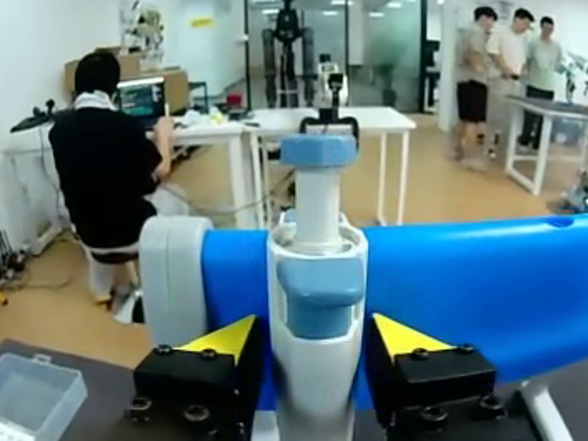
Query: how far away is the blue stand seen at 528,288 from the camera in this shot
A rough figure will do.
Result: about 11 centimeters
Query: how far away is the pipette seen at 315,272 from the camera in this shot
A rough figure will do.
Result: about 8 centimeters
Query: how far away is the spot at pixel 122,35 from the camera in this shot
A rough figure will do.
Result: about 328 centimeters
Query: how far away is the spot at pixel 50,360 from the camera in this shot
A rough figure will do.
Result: about 35 centimeters
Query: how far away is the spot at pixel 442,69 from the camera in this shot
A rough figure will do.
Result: about 426 centimeters
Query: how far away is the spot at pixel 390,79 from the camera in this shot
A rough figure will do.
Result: about 521 centimeters
